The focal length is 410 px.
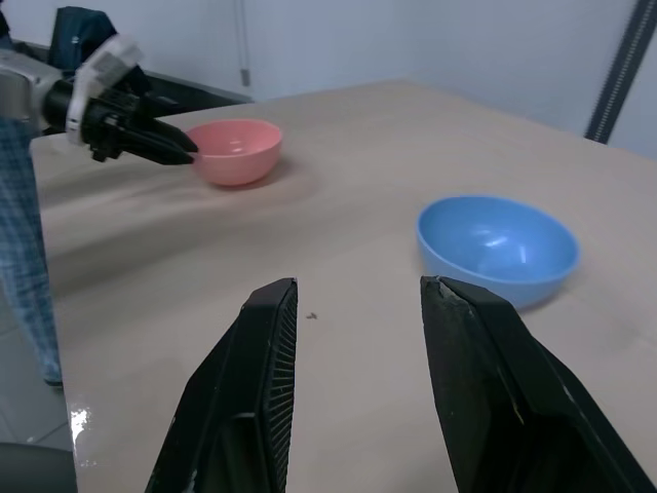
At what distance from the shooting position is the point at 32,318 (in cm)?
98.2

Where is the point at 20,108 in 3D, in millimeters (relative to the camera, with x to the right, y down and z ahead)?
(-290, -132, 383)

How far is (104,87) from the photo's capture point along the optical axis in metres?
0.40

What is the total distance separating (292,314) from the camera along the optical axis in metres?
0.09

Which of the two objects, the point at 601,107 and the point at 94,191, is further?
the point at 601,107

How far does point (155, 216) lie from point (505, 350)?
432 millimetres

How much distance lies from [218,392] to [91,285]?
34.5 cm

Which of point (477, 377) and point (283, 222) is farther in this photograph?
point (283, 222)

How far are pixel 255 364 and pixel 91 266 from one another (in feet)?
1.21

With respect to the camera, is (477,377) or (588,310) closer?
(477,377)

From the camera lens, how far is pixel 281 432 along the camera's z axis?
0.227 ft

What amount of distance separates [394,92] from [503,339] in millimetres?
851

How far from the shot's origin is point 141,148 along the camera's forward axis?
40.8 cm

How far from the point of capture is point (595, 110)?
793 millimetres

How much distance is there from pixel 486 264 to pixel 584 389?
315 mm

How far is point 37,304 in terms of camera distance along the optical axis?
968 mm

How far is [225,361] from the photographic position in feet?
0.22

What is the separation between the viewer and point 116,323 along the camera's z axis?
316mm

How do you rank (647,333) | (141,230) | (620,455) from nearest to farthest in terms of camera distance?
(620,455)
(647,333)
(141,230)

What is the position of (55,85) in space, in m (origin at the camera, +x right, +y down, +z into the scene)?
(-0.257, -0.155, 0.385)

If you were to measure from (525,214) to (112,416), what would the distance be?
0.36m

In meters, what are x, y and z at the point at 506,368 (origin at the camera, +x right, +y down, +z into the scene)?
(0.028, 0.018, 0.061)

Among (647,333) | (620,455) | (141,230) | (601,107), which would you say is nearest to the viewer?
(620,455)
